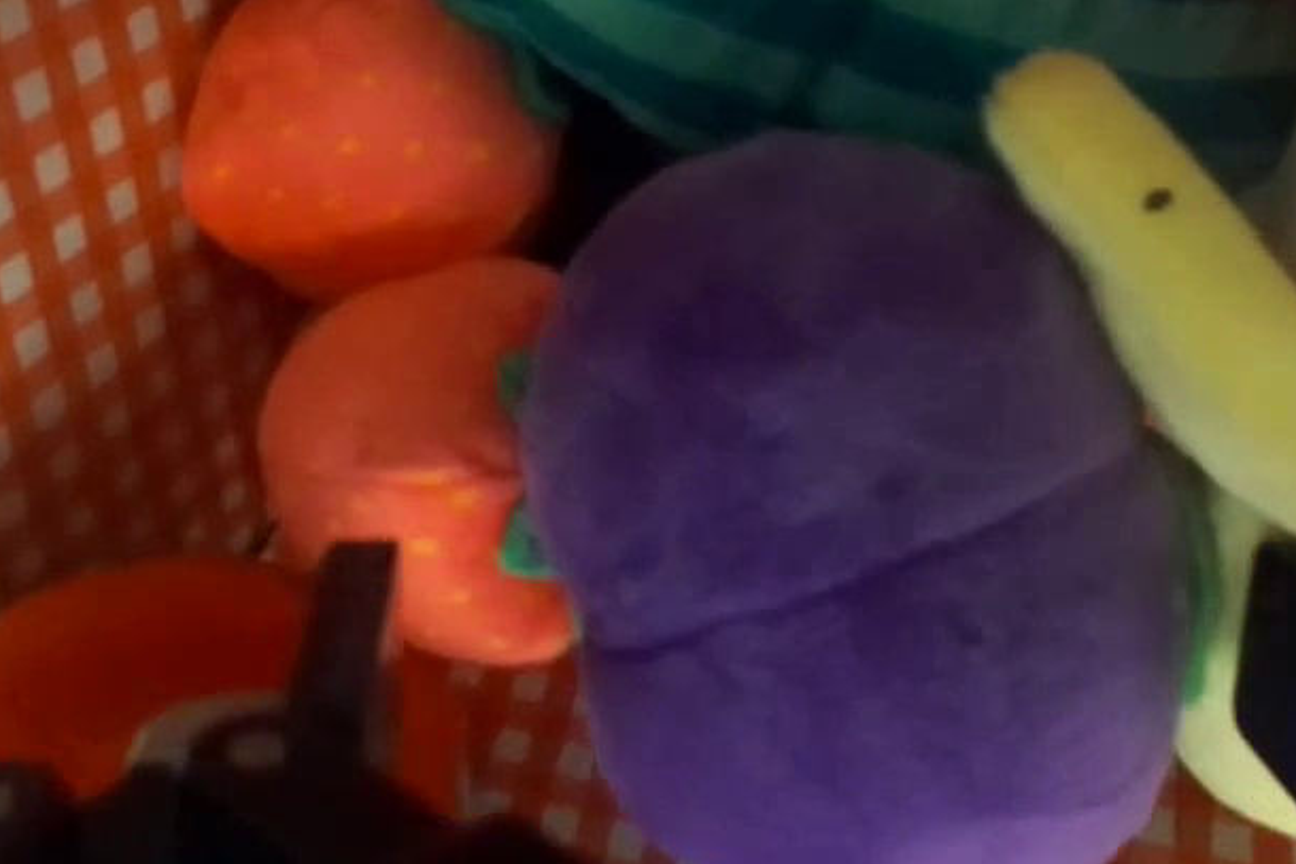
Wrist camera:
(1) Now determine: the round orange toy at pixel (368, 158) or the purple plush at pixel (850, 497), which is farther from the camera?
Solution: The round orange toy.
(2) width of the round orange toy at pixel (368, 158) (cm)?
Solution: Around 4.7 centimeters across.
